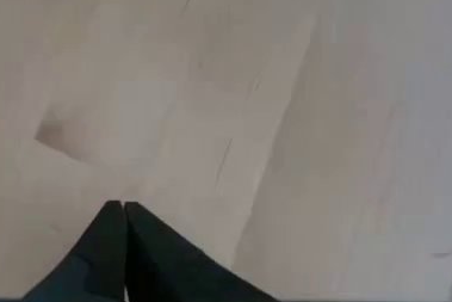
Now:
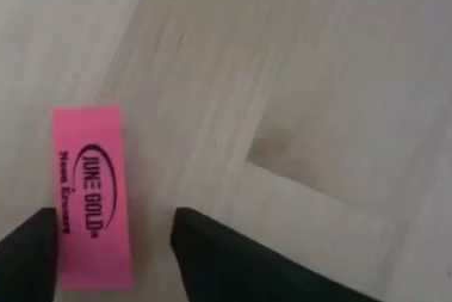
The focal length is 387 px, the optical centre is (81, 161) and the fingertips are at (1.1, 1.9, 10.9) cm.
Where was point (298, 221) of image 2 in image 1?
[66, 180]
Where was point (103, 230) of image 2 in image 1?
out of view
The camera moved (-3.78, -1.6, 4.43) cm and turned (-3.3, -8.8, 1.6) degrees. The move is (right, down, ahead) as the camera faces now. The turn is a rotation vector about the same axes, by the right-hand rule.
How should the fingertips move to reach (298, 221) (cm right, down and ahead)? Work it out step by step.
Match in image 1: (66, 180)
Lens distortion: small
Without the rotation = (66, 180) rotated by (3.3, 8.8, -1.6) degrees = (126, 157)
Disparity in x = 126 - 298 = -172 px
Pixels from centre = 126 - 81 = 45 px
Depth = (focal length × move right - pixels from centre × move ahead) / disparity = (387 × (-3.78) - 45 × 4.43) / (-172) = (-1462.86 - 199.35) / (-172) = -1662.21 / (-172) = 9.7 cm
Right of the camera = (x - centre x) × depth / focal length = (298 - 81) × 9.7 / 387 = 5.4 cm
Down from the camera = (y - centre y) × depth / focal length = (221 - 161) × 9.7 / 387 = 1.5 cm
From the fingertips = (right, down, depth) - fingertips = (5.4, 1.5, 9.7) - (1.1, 1.9, 10.9) = (4.3, -0.4, -1.2) cm
Between the fingers? maybe
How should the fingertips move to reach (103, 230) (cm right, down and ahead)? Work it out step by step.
Match in image 1: out of view, so can't triangulate
Depth by eye ≈ 9.3 cm
Right of the camera = (x - centre x) × depth / focal length = (103 - 81) × 9.3 / 387 = 0.5 cm
Down from the camera = (y - centre y) × depth / focal length = (230 - 161) × 9.3 / 387 = 1.7 cm
From the fingertips = (right, down, depth) - fingertips = (0.5, 1.7, 9.3) - (1.1, 1.9, 10.9) = (-0.6, -0.2, -1.6) cm
Between the fingers? yes
